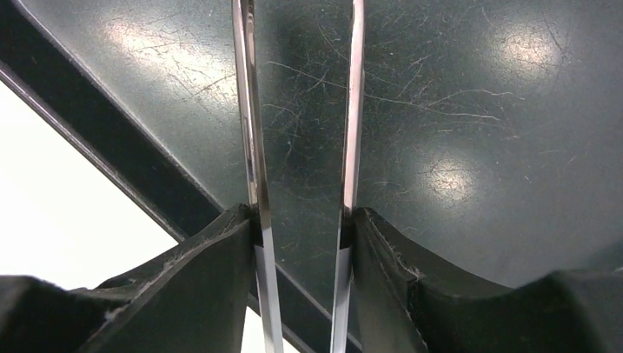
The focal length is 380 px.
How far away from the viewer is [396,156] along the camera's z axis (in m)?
0.187

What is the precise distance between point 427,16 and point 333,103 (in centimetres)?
5.4

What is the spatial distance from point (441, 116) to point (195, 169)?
12.3 cm

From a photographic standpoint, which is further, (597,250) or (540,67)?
(597,250)

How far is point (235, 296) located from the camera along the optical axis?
103mm

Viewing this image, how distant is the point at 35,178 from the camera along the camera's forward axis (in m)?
0.192

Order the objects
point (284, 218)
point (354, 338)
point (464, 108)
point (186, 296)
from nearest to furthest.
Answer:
1. point (186, 296)
2. point (464, 108)
3. point (284, 218)
4. point (354, 338)

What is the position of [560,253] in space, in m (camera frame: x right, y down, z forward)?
(0.141, 0.044, 0.214)

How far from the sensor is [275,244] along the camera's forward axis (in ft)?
0.690

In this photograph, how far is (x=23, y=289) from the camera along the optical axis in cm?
3.2

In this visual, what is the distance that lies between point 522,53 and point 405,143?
2.51 inches

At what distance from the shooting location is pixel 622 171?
191 millimetres

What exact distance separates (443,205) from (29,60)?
20.2cm

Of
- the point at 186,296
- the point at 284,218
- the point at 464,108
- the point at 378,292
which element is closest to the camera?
the point at 186,296

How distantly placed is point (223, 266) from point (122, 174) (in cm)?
10.2

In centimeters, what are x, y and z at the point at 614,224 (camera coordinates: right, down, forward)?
(16.6, 2.6, 20.5)

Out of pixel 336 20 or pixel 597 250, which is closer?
pixel 336 20

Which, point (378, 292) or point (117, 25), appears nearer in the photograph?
point (378, 292)

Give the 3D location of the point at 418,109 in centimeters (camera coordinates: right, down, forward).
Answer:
(5.0, -3.2, 17.6)

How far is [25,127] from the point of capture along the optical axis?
18.0cm

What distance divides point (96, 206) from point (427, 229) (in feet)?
0.588

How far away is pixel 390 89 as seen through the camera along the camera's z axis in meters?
0.172

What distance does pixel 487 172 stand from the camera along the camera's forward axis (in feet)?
0.627
